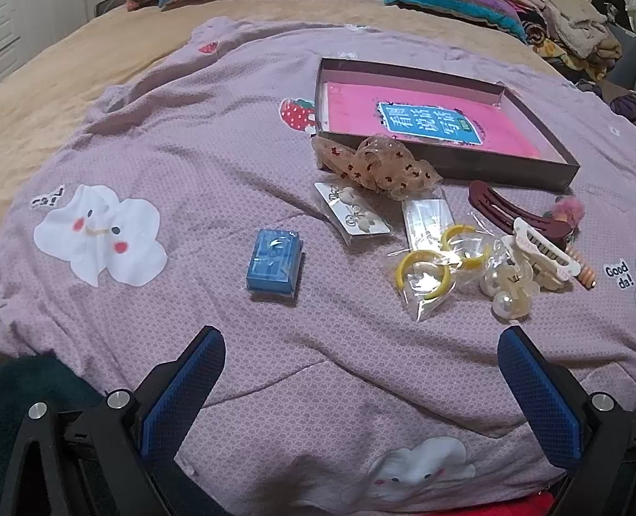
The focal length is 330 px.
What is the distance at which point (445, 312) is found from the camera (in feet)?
0.715

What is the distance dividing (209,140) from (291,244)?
183 millimetres

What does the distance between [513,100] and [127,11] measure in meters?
1.580

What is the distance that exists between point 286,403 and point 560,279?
23.1 centimetres

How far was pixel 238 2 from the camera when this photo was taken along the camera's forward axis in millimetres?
910

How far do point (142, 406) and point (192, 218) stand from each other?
216 millimetres

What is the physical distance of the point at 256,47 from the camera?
0.507 metres

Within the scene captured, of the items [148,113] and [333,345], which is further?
[148,113]

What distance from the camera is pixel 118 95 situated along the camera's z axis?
1.161 feet

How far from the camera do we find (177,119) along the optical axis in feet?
1.179

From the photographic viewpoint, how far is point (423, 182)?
0.261m

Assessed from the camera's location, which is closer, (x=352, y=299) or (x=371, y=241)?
(x=352, y=299)

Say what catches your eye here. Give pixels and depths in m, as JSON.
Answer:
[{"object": "small blue box", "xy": [273, 263], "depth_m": 0.218}, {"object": "maroon clip", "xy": [510, 212], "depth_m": 0.274}, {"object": "sheer dotted bow", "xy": [376, 163], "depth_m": 0.235}, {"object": "dark shallow tray", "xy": [562, 174], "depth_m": 0.296}]

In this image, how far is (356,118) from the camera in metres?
0.369

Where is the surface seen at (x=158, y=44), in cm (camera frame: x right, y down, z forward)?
(-39.4, -48.5, 59.9)

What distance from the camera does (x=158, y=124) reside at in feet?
1.162

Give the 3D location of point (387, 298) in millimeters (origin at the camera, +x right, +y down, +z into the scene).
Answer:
(47, 28, 226)

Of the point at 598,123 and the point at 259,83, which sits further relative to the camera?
the point at 598,123
